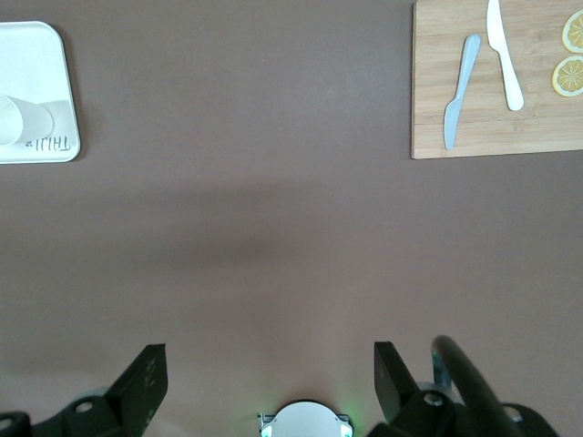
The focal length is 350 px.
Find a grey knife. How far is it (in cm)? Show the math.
Location: (458, 92)
Endpoints: (444, 147), (473, 34)
Span in pixels = sqrt((473 - 444)^2 + (147 - 34)^2) = 117 px
True span: about 17.4 cm
Depth = focal length * true span / span in pixels = 350 * 17.4 / 117 = 52.1 cm
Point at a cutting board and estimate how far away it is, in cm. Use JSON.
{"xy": [474, 118], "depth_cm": 56.6}
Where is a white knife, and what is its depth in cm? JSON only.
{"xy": [504, 54], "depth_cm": 54.4}
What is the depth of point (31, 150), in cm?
60.7
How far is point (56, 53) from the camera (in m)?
0.57
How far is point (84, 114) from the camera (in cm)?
59.6
